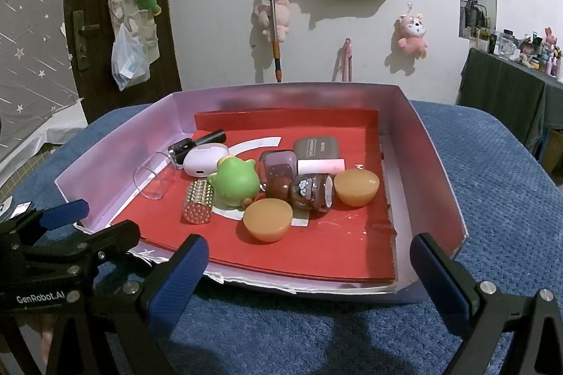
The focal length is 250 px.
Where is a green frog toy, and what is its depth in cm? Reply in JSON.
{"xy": [234, 182], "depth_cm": 19.6}
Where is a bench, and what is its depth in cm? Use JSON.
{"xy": [508, 192], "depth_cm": 19.5}
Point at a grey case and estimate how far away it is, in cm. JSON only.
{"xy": [317, 148], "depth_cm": 24.5}
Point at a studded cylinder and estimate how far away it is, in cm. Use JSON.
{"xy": [199, 202], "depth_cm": 18.0}
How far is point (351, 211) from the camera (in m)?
0.195
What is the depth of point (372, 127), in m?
0.292
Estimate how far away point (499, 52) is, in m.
0.967
